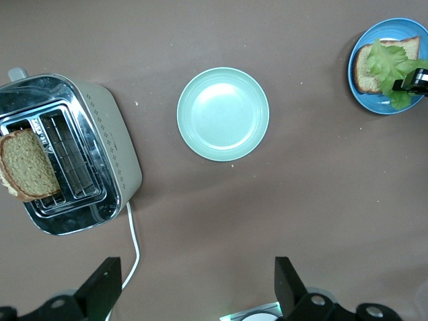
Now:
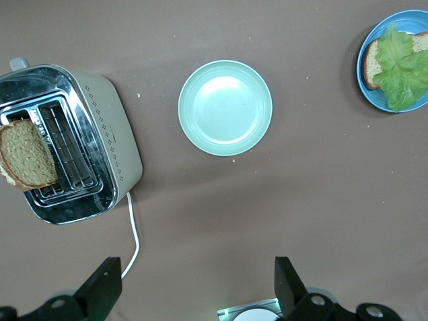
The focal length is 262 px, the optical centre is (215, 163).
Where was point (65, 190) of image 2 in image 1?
[67, 199]
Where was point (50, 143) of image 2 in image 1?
[52, 152]
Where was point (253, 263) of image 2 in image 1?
[254, 267]
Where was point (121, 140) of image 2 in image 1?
[122, 148]
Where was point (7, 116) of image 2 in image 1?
[7, 126]
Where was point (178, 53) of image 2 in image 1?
[175, 61]
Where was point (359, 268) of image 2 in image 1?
[357, 267]
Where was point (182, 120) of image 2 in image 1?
[180, 127]
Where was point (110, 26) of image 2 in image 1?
[107, 36]
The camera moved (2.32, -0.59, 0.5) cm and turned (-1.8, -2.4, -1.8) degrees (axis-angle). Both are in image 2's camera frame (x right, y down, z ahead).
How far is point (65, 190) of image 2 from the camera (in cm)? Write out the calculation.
Match in image 1: (67, 199)
Lens distortion: small
With the camera's turn undone = (67, 199) rotated by (1.8, 2.4, 1.8) degrees = (81, 186)
Shift in x = 81 - 65 = 16 px
Pixels from centre = 81 - 215 = -134 px
Depth = (focal length · move right - pixels from centre · move ahead) / shift = (262 · 2.32 - (-134) · 0.5) / 16 = (607.84 - (-67)) / 16 = 674.84 / 16 = 42.2 cm
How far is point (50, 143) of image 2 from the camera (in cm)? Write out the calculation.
Match in image 1: (52, 152)
Lens distortion: small
With the camera's turn undone = (52, 152) rotated by (1.8, 2.4, 1.8) degrees = (67, 139)
Shift in x = 67 - 50 = 17 px
Pixels from centre = 67 - 215 = -148 px
Depth = (focal length · move right - pixels from centre · move ahead) / shift = (262 · 2.32 - (-148) · 0.5) / 17 = (607.84 - (-74)) / 17 = 681.84 / 17 = 40.1 cm
